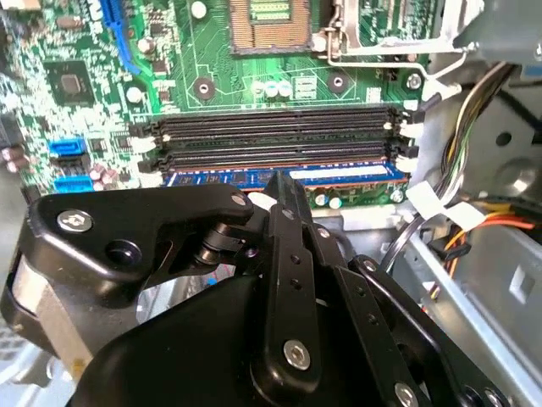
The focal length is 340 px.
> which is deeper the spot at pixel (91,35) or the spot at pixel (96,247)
Between the spot at pixel (91,35) and the spot at pixel (96,247), the greater distance from the camera belongs to the spot at pixel (91,35).
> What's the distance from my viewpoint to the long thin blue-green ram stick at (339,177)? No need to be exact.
The scene depth at the long thin blue-green ram stick at (339,177) is 18 cm.
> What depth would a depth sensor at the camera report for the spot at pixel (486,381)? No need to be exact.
Along the camera's viewing axis, the spot at pixel (486,381) is 8 cm out.
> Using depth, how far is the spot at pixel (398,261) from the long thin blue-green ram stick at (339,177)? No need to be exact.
The distance from the spot at pixel (398,261) to the long thin blue-green ram stick at (339,177) is 10 cm.
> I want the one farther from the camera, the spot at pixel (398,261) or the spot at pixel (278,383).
Of the spot at pixel (398,261) and the spot at pixel (278,383), the one with the larger depth is the spot at pixel (398,261).
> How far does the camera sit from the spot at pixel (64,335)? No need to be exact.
As far as I can tell, the spot at pixel (64,335) is 6 cm from the camera.
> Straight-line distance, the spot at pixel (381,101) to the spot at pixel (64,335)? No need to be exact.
The real-world distance between the spot at pixel (381,101) and the spot at pixel (64,335) is approximately 19 cm.
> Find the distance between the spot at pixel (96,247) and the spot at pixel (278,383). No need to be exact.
The direct distance between the spot at pixel (96,247) and the spot at pixel (278,383) works out to 4 cm.
